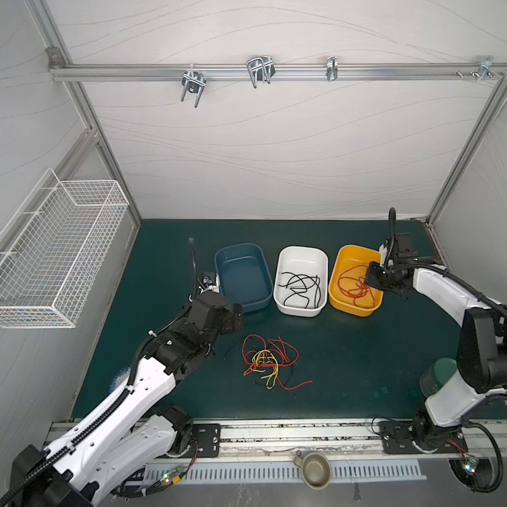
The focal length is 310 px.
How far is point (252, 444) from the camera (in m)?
0.745
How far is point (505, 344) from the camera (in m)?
0.513
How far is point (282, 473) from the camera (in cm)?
71.0
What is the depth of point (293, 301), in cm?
99.0
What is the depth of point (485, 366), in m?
0.471
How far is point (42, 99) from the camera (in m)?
0.764
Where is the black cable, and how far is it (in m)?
(299, 284), 1.042 m
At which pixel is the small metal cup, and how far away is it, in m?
(316, 470), 0.704 m
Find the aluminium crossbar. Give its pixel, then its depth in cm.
(276, 70), 79.3 cm
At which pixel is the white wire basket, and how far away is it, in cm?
(45, 265), 69.7 cm
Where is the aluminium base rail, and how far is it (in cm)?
(402, 438), 74.7 cm
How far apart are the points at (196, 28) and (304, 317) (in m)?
0.837
